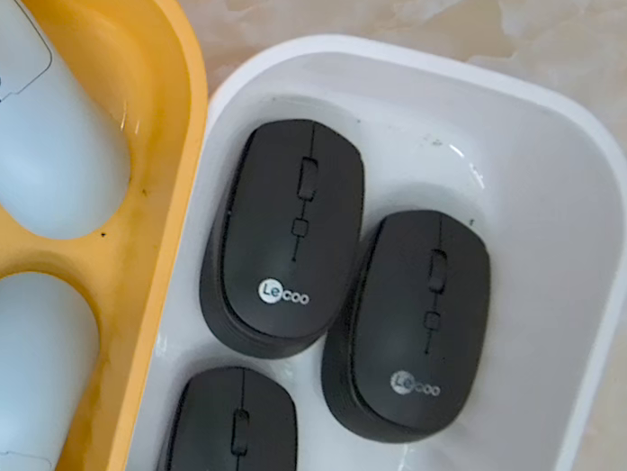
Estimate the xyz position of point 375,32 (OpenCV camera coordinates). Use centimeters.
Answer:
(2.4, -8.5, 29.1)

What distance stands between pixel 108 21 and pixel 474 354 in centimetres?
20.2

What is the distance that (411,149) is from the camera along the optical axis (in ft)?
0.988

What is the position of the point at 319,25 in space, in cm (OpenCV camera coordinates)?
(0.1, -8.7, 28.1)

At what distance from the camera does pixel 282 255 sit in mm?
257

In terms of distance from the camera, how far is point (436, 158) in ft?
1.002

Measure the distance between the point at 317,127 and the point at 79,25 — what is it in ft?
0.356

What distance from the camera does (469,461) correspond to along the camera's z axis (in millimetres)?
306

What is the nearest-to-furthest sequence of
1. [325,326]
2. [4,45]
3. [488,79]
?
[4,45]
[488,79]
[325,326]

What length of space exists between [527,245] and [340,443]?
11.5 centimetres

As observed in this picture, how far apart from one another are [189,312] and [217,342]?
0.018 metres

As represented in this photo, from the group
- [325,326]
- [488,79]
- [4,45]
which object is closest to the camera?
[4,45]

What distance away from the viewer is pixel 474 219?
316mm

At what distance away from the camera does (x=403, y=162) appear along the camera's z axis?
301 millimetres

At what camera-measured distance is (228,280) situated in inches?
10.03

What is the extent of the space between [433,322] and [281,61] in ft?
0.418

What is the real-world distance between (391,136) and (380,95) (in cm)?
2.8

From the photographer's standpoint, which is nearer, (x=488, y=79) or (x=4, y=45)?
(x=4, y=45)

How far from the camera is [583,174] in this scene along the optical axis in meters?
0.271

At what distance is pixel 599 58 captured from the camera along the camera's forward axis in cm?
32.9

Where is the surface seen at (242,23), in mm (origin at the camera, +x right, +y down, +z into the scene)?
(-31, -87, 269)

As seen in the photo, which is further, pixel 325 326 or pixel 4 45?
pixel 325 326
